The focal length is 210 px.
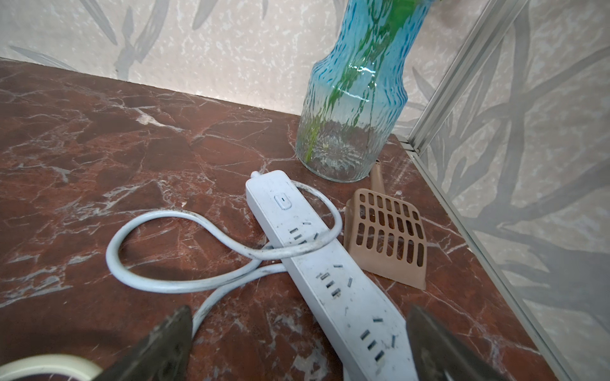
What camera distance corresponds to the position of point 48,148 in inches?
9.20

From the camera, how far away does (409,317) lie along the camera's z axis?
3.68 inches

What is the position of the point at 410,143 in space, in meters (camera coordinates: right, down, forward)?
(0.260, -0.105, 0.496)

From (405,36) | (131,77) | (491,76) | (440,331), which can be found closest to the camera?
(440,331)

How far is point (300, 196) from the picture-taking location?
0.683 feet

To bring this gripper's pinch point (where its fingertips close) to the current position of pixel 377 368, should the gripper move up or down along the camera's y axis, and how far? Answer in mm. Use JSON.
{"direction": "down", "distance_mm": 52}

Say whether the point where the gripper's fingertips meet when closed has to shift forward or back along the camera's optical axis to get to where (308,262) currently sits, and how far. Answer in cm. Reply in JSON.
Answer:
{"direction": "forward", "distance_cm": 7.1}

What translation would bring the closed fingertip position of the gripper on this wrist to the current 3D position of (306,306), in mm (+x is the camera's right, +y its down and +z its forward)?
(6, 40, 86)

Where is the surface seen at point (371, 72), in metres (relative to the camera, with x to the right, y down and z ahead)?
(0.079, -0.118, 0.227)

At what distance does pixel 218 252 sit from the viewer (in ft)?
0.642

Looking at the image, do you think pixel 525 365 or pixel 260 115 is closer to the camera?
pixel 525 365

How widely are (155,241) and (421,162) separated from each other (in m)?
0.495

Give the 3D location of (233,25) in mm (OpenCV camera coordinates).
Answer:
(-107, -260, 357)

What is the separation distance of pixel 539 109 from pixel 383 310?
1.182 ft

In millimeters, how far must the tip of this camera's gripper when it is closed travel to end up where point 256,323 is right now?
88

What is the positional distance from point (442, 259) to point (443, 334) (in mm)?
211

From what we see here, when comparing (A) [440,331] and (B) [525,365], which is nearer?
(A) [440,331]

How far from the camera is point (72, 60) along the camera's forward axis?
371 mm

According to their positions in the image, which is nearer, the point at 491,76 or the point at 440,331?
the point at 440,331

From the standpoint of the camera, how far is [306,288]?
158 millimetres

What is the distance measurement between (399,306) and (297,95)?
0.380m

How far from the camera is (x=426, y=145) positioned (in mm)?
481

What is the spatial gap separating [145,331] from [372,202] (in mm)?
236

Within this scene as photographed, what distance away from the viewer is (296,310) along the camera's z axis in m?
0.176

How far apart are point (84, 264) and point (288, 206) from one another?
16.4cm

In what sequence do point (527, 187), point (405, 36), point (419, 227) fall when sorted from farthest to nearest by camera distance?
point (527, 187), point (419, 227), point (405, 36)

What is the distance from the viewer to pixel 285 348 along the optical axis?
157mm
